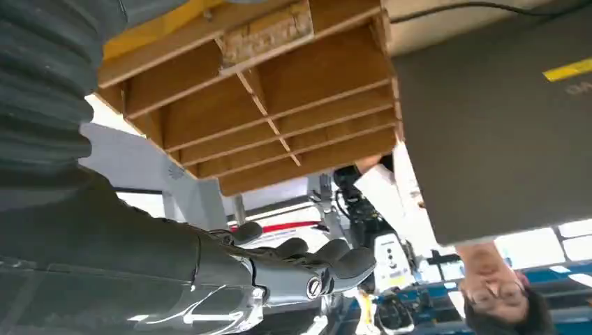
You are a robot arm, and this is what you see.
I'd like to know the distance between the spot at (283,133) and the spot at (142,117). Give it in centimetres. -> 11.6
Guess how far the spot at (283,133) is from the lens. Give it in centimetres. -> 26.0
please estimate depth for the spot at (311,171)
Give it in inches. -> 11.8
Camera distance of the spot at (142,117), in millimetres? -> 248
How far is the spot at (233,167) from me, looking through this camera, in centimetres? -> 29.4
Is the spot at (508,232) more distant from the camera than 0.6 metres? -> No
